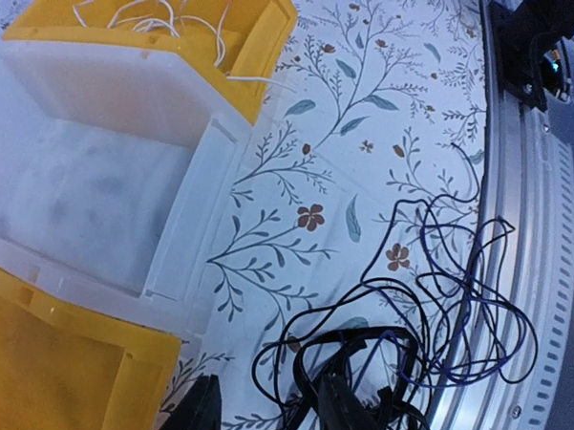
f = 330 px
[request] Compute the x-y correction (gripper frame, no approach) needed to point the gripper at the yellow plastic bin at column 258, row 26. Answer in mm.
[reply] left 8 mm, then up 125 mm
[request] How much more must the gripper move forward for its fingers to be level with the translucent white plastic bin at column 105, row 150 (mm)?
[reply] 141 mm
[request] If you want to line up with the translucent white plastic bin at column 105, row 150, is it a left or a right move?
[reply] left
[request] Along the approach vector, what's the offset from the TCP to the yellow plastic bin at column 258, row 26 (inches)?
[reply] 6.5 in
